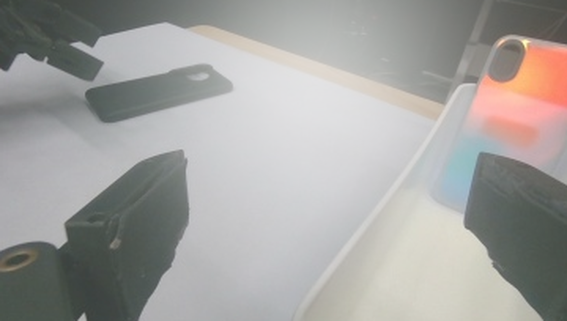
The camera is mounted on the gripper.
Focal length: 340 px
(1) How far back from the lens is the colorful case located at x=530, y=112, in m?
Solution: about 0.258 m
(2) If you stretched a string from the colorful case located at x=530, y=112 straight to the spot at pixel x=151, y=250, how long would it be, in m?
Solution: about 0.292 m
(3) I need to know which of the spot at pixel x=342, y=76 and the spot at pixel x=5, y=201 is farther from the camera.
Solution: the spot at pixel x=342, y=76
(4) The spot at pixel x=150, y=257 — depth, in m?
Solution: about 0.075 m
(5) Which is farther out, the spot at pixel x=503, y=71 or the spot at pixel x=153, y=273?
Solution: the spot at pixel x=503, y=71
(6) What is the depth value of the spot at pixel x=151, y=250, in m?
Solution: about 0.076 m
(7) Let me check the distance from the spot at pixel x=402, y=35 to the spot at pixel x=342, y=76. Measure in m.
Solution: about 1.532 m
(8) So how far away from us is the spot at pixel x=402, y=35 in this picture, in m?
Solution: about 1.867 m
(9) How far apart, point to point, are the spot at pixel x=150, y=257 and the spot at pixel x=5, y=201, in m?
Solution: about 0.275 m
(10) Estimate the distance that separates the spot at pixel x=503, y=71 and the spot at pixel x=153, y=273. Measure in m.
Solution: about 0.291 m
